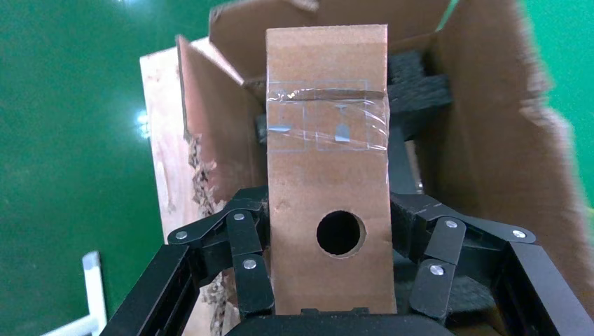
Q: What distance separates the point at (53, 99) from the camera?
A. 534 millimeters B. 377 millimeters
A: A
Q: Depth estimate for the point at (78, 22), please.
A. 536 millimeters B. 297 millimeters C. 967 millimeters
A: A
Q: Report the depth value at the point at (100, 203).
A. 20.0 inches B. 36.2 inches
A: A
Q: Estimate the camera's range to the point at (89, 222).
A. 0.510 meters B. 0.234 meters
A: A
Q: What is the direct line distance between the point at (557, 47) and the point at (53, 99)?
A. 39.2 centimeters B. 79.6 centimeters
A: B
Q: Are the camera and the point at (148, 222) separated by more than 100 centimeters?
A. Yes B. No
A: B
